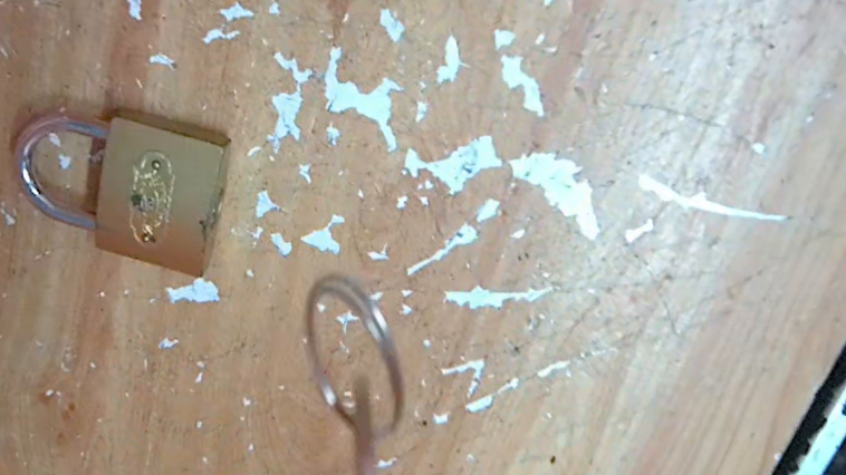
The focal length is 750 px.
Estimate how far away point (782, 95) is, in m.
0.241
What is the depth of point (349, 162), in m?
0.263
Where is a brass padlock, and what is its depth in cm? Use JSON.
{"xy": [159, 188], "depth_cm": 25.5}
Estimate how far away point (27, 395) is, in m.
0.309
